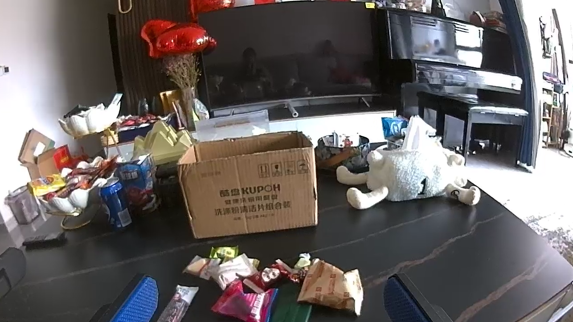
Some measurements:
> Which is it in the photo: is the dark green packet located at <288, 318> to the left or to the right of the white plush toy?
left
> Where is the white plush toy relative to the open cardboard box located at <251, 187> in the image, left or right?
right
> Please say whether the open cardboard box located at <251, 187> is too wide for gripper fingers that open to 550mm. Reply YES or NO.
NO
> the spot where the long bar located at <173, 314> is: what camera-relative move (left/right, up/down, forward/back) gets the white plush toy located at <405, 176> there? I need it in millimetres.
left by 407mm, then down by 197mm, then back by 192mm
